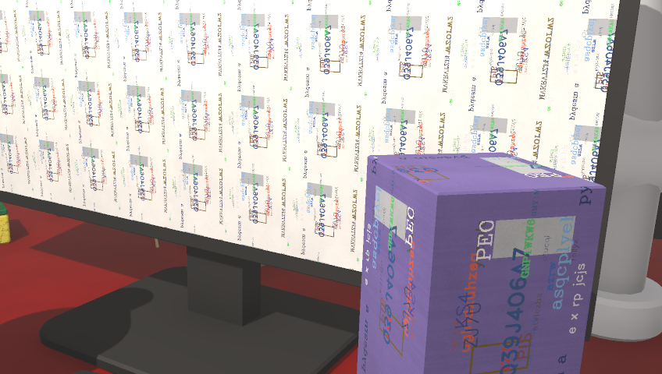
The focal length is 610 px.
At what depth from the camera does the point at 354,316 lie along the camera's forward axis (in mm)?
503

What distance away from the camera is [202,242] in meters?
0.469

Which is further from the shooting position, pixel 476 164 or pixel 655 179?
pixel 655 179

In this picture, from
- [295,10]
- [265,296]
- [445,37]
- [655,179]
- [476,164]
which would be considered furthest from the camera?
[265,296]

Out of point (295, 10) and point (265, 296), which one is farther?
point (265, 296)

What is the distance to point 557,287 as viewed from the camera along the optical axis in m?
0.227

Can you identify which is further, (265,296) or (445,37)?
(265,296)

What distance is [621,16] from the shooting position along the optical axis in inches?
12.06

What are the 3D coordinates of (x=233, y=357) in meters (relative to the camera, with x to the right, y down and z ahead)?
(-0.069, 0.121, 0.433)

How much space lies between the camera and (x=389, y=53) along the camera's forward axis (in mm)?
368

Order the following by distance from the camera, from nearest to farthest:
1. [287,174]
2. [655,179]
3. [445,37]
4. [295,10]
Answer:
[445,37] → [295,10] → [287,174] → [655,179]

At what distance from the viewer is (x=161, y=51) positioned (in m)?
0.452

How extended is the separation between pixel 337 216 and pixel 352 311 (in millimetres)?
137

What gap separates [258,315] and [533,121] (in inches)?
10.82

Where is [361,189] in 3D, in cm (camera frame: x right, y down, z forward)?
(2.0, 0.2, 39.4)

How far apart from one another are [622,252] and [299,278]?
292mm

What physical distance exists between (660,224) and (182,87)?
2.856ft

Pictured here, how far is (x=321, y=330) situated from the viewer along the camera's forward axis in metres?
0.477

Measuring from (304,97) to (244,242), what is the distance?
0.394 ft

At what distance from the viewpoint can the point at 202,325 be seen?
0.479 m

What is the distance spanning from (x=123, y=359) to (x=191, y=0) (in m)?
0.256

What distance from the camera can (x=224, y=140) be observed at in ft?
1.443

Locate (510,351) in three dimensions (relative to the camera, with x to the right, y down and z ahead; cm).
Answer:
(6.7, 6.1, 22.8)
